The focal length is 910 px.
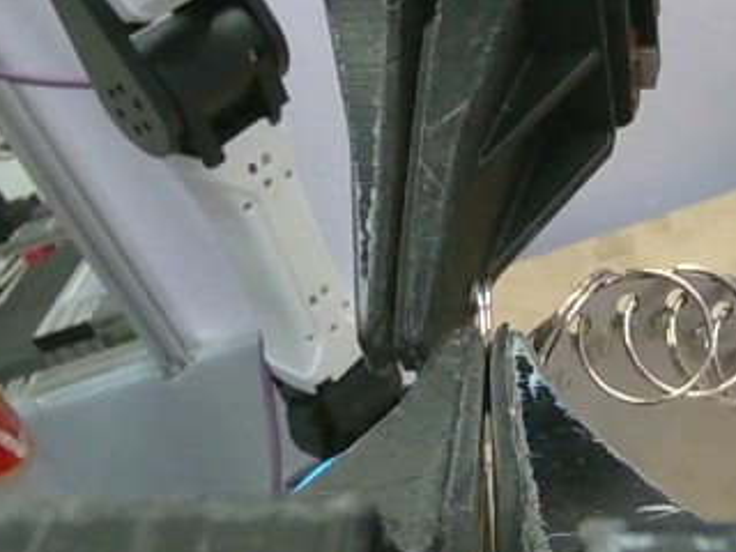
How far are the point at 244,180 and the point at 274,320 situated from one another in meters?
0.109

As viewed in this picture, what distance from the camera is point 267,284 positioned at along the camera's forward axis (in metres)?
0.578

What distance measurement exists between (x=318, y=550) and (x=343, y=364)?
59.8 cm

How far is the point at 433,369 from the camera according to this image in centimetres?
11.8

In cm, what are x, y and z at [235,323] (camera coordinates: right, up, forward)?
(-14.1, -5.0, 102.4)

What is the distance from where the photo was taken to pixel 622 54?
7.52 inches

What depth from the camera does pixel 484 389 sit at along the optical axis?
0.366 feet

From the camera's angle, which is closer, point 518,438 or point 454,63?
point 518,438

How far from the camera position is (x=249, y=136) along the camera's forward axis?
20.68 inches

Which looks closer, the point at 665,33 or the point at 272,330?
the point at 272,330

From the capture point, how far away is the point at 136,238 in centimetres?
96.4

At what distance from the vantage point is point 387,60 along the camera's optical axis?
165 mm

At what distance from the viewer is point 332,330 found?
0.609 metres

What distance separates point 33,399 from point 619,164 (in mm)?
715

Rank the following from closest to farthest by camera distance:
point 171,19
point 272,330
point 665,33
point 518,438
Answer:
1. point 518,438
2. point 171,19
3. point 272,330
4. point 665,33

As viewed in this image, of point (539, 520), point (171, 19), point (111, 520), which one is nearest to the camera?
point (111, 520)

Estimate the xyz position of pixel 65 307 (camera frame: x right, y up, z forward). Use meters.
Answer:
(-0.432, -0.043, 1.385)

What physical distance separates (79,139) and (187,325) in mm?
235

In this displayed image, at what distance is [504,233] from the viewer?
18.7 cm

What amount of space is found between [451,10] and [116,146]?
0.793 metres

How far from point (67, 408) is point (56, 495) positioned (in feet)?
0.500

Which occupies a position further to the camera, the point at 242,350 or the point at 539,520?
the point at 242,350

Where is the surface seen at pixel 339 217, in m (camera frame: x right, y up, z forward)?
(-0.027, 0.062, 0.951)
